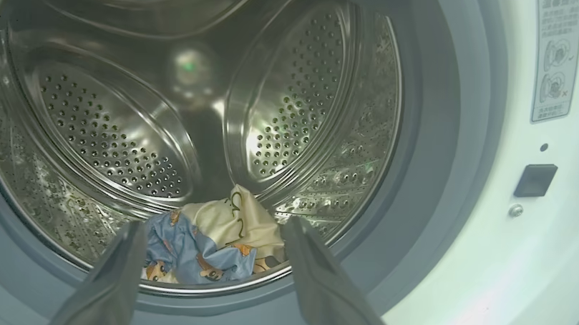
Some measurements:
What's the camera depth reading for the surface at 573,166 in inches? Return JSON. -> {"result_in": 9.4}
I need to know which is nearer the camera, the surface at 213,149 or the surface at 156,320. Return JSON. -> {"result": "surface at 156,320"}
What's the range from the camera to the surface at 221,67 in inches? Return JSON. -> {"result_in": 19.2}
